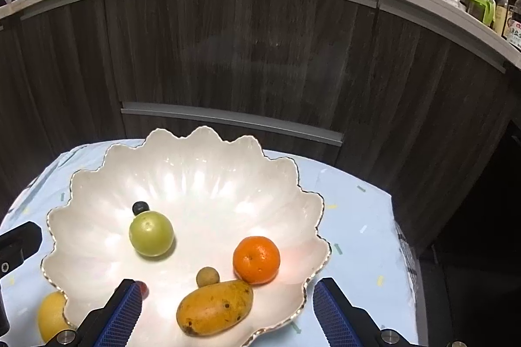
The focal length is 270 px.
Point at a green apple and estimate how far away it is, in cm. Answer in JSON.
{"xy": [151, 234], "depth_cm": 26.1}
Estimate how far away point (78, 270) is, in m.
0.242
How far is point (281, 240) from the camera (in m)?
0.288
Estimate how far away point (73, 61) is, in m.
0.574
